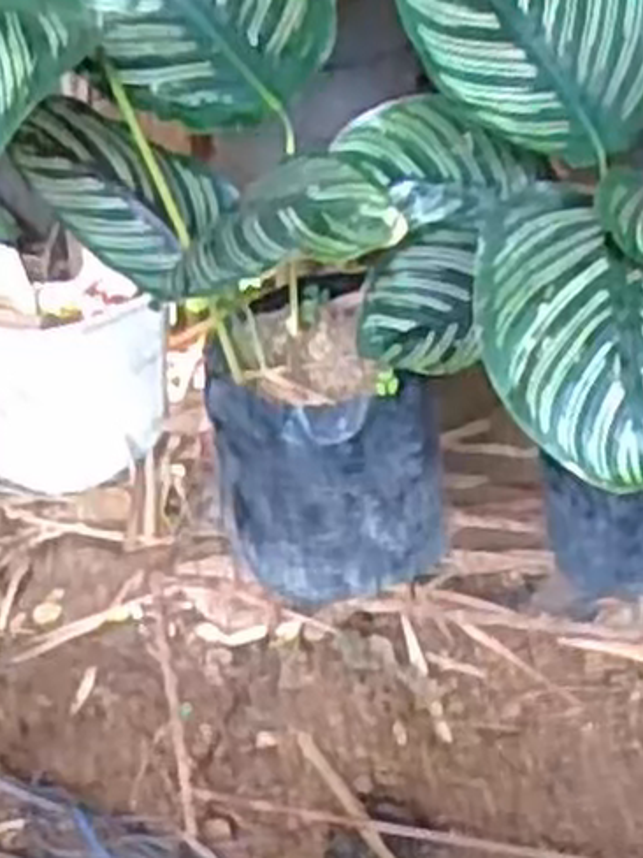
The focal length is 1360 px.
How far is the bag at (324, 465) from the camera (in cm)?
88.1
